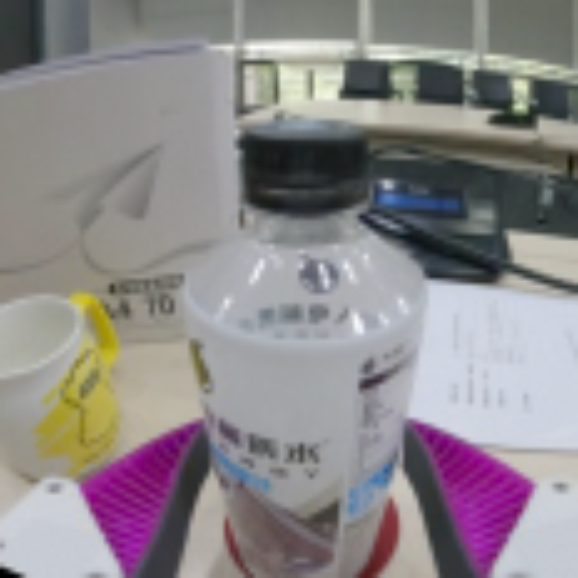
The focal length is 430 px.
Compute the depth of the spot at x=102, y=161 in camera coordinates. Report lengths in cm.
=> 26.4
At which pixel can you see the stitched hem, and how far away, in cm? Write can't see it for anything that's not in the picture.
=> can't see it
How far is it from the white cup at x=17, y=376 over to the spot at x=371, y=565? Report lengths in cm. Write can't see it for anything that's not in the picture.
=> 19.3
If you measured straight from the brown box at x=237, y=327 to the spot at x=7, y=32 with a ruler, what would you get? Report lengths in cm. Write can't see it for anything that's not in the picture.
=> can't see it
Let me know whether the white folded board at x=52, y=196 is farther from the camera than 10 centimetres. Write can't see it for anything that's not in the picture.
=> yes
